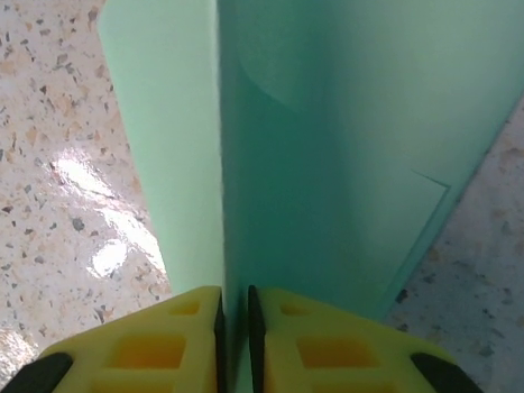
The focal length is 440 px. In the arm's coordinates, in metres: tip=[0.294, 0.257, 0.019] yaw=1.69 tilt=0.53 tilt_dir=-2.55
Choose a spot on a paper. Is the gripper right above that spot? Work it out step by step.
Paper: at (343, 96)
Where the gripper would land: (239, 308)
Error right in the image ≈ 0.022 m
Error up in the image ≈ 0.045 m
Image right, in the arm's axes = (cos(yaw), sin(yaw)) = (cos(1.69), sin(1.69)) = (-0.119, 0.993)
Image up, in the arm's axes = (-sin(yaw), cos(yaw)) = (-0.993, -0.119)
Move = error right × image right + error up × image up = 0.022 × (-0.119, 0.993) + 0.045 × (-0.993, -0.119) = (-0.047, 0.016) m
New position = tip + move = (0.294, 0.257) + (-0.047, 0.016) = (0.247, 0.273) m
Length of the move = √((-0.047)² + 0.016²) = 0.050 m
Lined up (within 0.02 m)? 0.050 ≥ 0.02, so no
